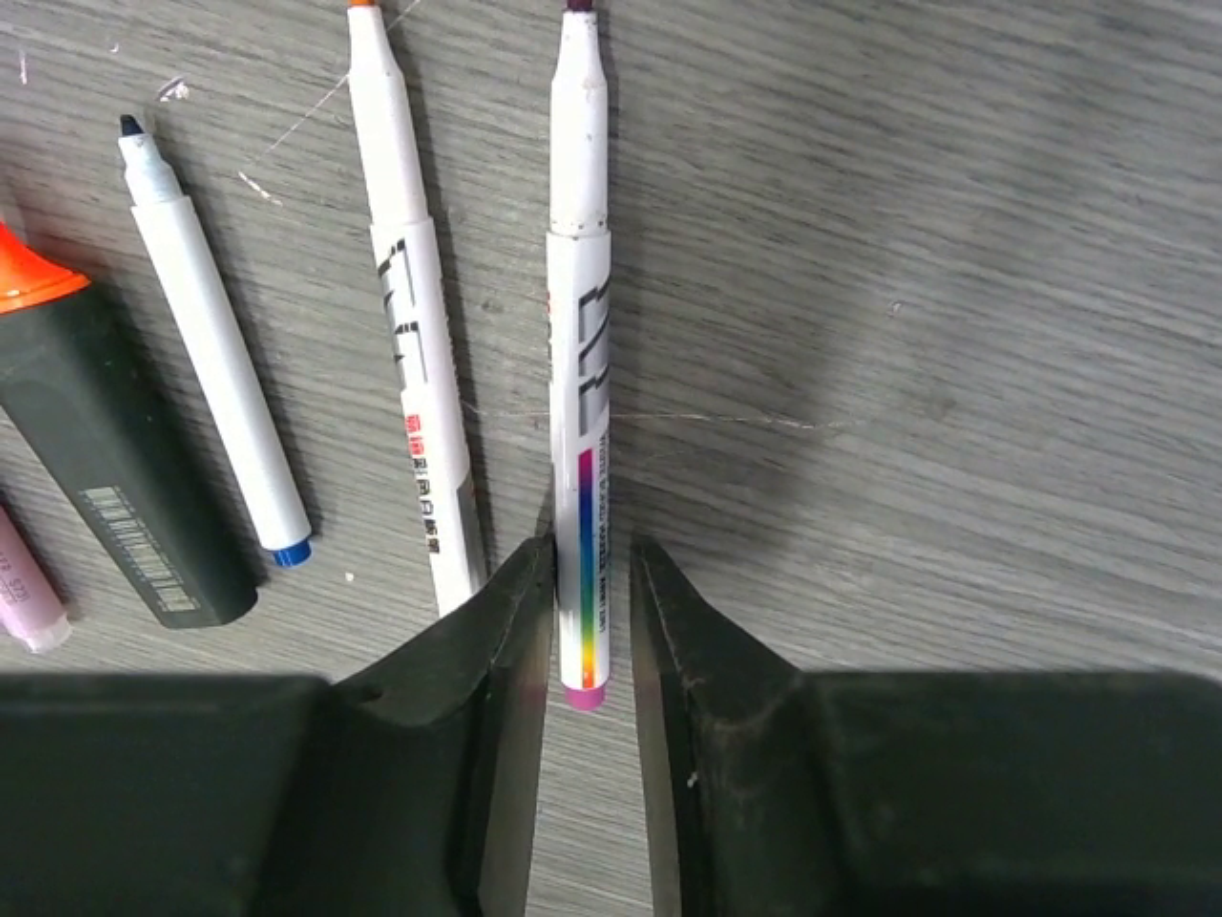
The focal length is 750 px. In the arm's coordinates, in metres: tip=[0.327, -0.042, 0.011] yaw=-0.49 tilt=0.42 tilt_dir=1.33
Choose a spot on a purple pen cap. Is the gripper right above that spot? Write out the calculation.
Purple pen cap: pixel (31, 612)
Spot straight below the gripper: (589, 557)
Gap right in the picture: about -0.130 m
Gap up in the picture: about -0.023 m
Picture right, in the arm's axes = (cos(yaw), sin(yaw)) = (cos(-0.49), sin(-0.49)) = (0.882, -0.471)
Picture up, in the arm's axes = (-sin(yaw), cos(yaw)) = (0.471, 0.882)
Move = gap right * picture right + gap up * picture up = -0.130 * (0.882, -0.471) + (-0.023) * (0.471, 0.882) = (-0.125, 0.041) m
New position = tip + move = (0.327, -0.042) + (-0.125, 0.041) = (0.202, -0.001) m
Distance to move = sqrt((-0.125)^2 + 0.041^2) = 0.132 m
Lined up (within 0.02 m)? 0.132 >= 0.02, so no
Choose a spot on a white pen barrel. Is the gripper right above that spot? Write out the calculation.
White pen barrel: pixel (405, 249)
Spot straight below the gripper: (589, 557)
Gap right in the picture: about -0.028 m
Gap up in the picture: about 0.060 m
Picture right, in the arm's axes = (cos(yaw), sin(yaw)) = (cos(-0.49), sin(-0.49)) = (0.882, -0.471)
Picture up, in the arm's axes = (-sin(yaw), cos(yaw)) = (0.471, 0.882)
Move = gap right * picture right + gap up * picture up = -0.028 * (0.882, -0.471) + 0.060 * (0.471, 0.882) = (0.004, 0.066) m
New position = tip + move = (0.327, -0.042) + (0.004, 0.066) = (0.331, 0.024) m
Distance to move = sqrt(0.004^2 + 0.066^2) = 0.066 m
Lined up (within 0.02 m)? 0.066 >= 0.02, so no
